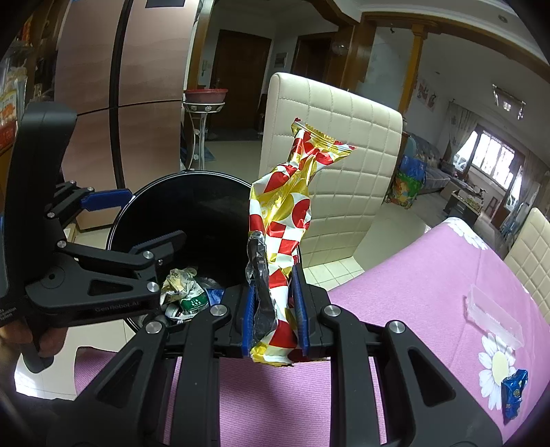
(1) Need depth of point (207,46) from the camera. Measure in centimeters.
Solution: 260 centimeters
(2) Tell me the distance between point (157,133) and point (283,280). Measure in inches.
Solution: 48 inches
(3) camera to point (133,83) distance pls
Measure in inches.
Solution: 29 inches
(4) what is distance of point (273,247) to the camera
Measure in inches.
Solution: 5 inches
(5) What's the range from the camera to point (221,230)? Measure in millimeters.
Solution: 308 millimeters
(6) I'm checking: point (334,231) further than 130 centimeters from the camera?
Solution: no
